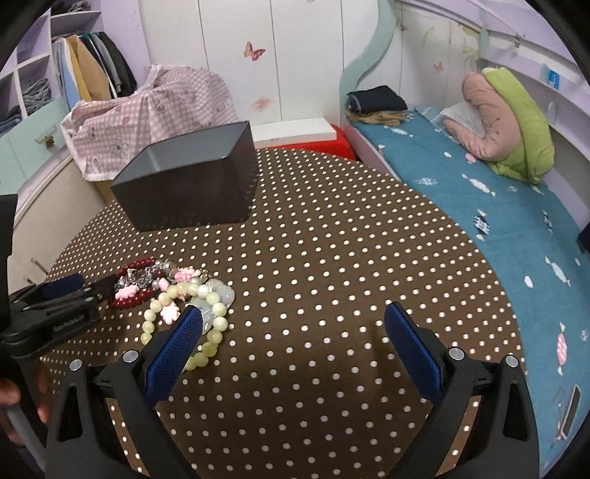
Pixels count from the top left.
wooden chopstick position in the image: Wooden chopstick not visible
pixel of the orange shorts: Orange shorts not found
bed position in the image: 479,206
